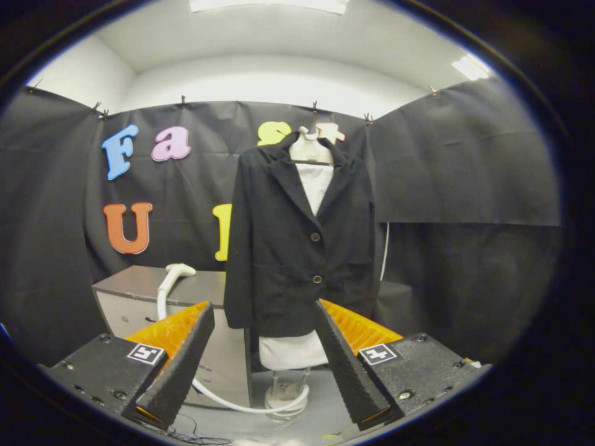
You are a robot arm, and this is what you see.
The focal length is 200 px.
[INFO] distance camera to the dark buttoned jacket located at (x=299, y=241) (centimeters): 51
[INFO] the point at (x=104, y=247) or the white dress form located at (x=313, y=162) farther away: point at (x=104, y=247)
[INFO] point-to-point distance the dark buttoned jacket located at (x=299, y=241)–the grey box-like worktop located at (x=144, y=290) (centimeters): 49
[INFO] the grey box-like worktop located at (x=144, y=290) depth (centimeters): 43
[INFO] the point at (x=160, y=331) distance to camera (centimeters): 8
[INFO] the point at (x=101, y=253) farther than the point at (x=240, y=227) by (centimeters): 15
[INFO] the point at (x=390, y=301) camera range (centimeters): 100
